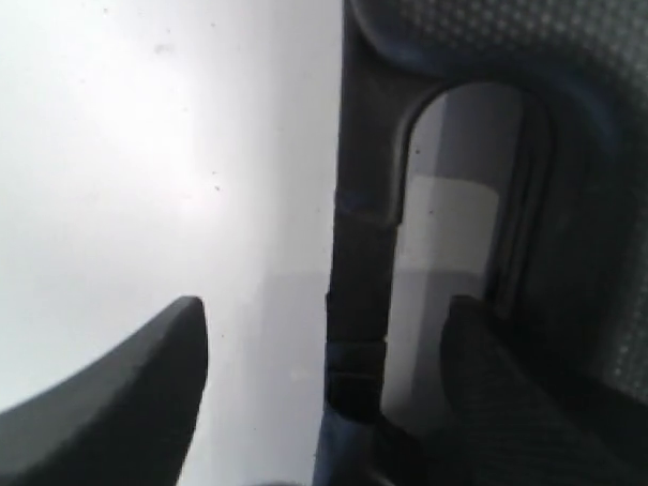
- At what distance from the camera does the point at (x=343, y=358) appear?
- Approximately 115 millimetres.
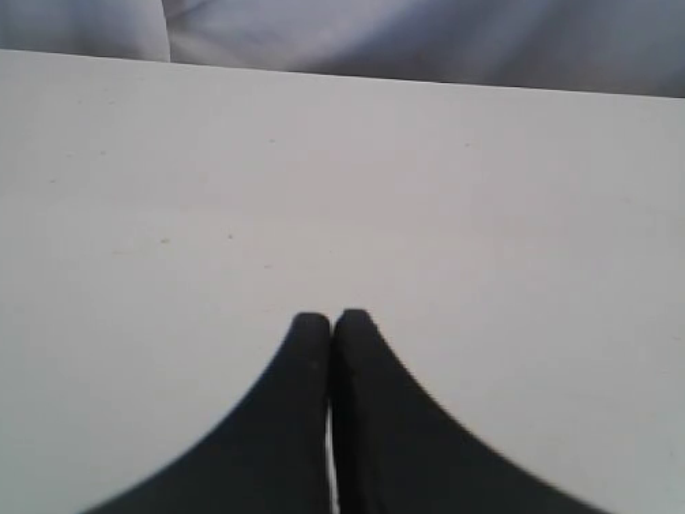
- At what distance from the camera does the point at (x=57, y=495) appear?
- Approximately 293 millimetres.
